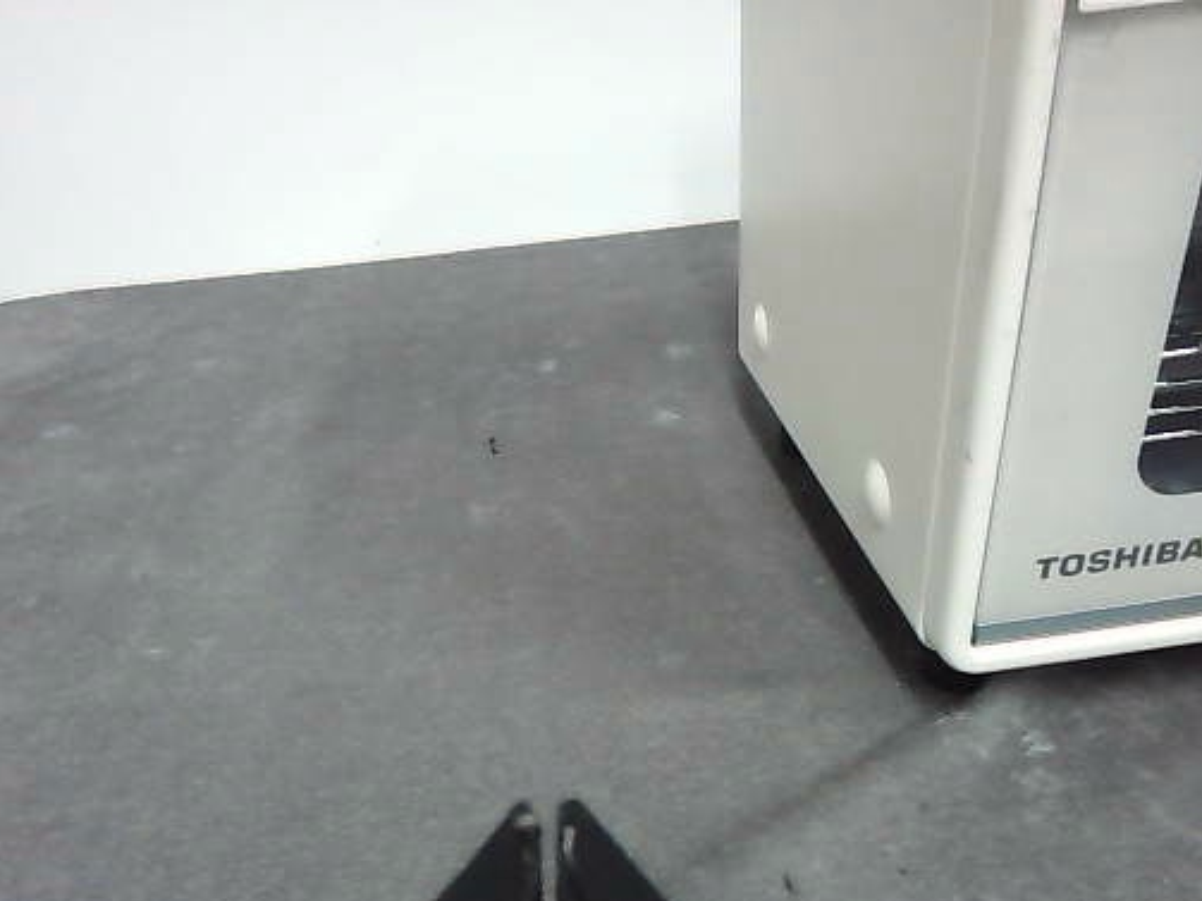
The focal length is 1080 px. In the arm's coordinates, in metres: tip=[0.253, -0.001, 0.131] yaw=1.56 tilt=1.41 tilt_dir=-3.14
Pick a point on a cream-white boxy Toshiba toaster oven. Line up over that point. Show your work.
Cream-white boxy Toshiba toaster oven: pixel (1019, 209)
Spot straight below the gripper: below the image
Error right in the image ≈ 0.094 m
Error up in the image ≈ 0.111 m
Image right, in the arm's axes = (cos(yaw), sin(yaw)) = (cos(1.56), sin(1.56)) = (0.011, 1.000)
Image up, in the arm's axes = (-sin(yaw), cos(yaw)) = (-1.000, 0.011)
Move = error right * image right + error up * image up = 0.094 * (0.011, 1.000) + 0.111 * (-1.000, 0.011) = (-0.110, 0.095) m
New position = tip + move = (0.253, -0.001) + (-0.110, 0.095) = (0.143, 0.094) m
Length of the move = sqrt((-0.110)^2 + 0.095^2) = 0.145 m
Lined up already (within 0.02 m)? 0.145 >= 0.02, so no
